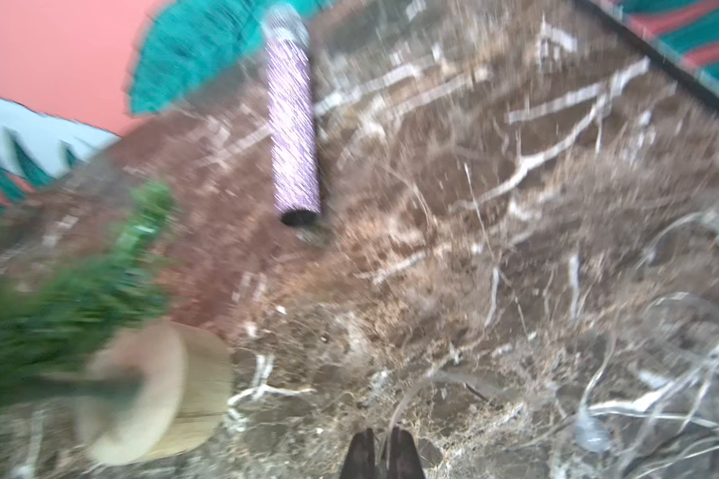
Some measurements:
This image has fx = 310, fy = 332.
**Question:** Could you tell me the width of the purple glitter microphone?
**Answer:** Looks like 4.1 centimetres.

